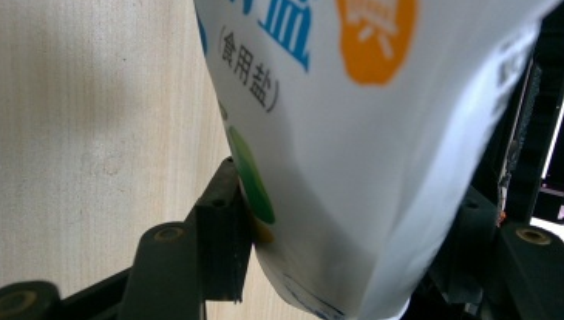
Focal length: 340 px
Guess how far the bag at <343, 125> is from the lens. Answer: About 53 mm.
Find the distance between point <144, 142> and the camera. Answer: About 178 mm.
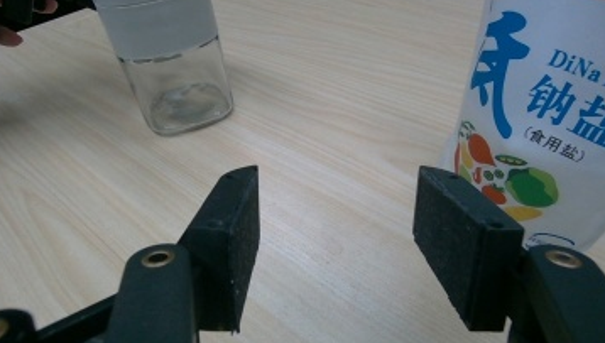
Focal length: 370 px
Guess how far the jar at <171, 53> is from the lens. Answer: About 254 mm.
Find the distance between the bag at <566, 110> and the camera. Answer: About 123 mm.
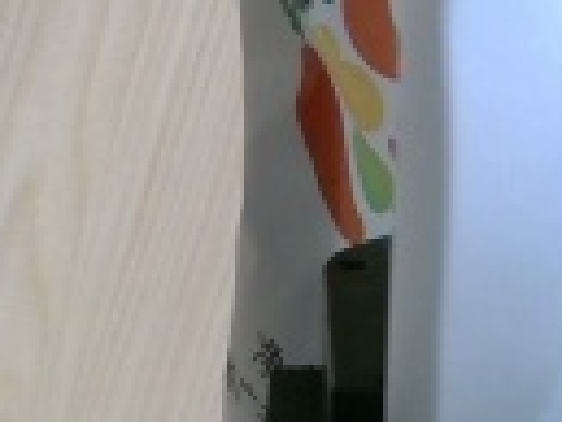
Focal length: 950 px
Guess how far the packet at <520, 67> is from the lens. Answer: About 55 mm.
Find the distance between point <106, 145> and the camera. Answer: About 282 mm.
